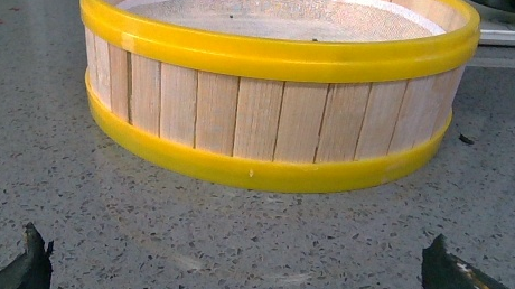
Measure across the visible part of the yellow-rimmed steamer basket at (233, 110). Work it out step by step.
True size ≈ 17.8 cm
Edges: (88, 58), (454, 92)
Apparent size = √((454 - 88)² + (92 - 58)²) = 368 px
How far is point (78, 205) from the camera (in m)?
0.18
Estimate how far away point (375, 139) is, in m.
0.19
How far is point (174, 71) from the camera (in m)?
0.18
